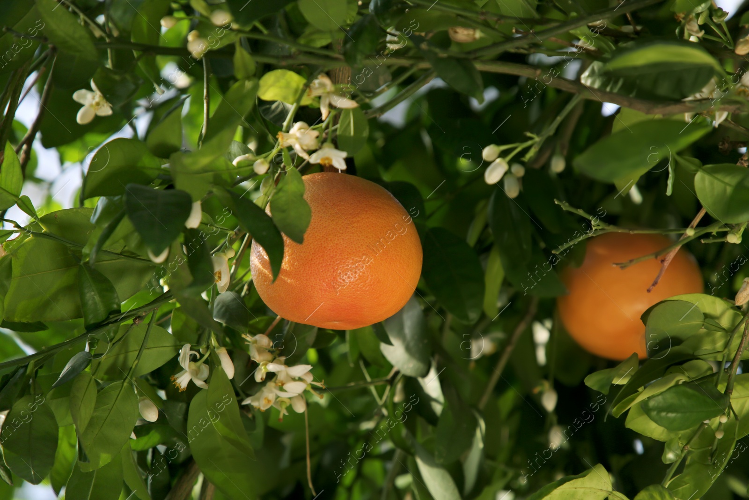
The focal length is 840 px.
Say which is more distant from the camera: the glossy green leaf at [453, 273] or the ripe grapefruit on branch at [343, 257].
glossy green leaf
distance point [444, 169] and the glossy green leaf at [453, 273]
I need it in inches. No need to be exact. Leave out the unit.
7
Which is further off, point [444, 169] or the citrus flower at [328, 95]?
point [444, 169]
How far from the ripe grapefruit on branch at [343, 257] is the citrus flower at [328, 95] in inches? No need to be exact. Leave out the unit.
4
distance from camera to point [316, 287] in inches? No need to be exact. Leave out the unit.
21
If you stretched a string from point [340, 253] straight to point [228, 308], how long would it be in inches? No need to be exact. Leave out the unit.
3
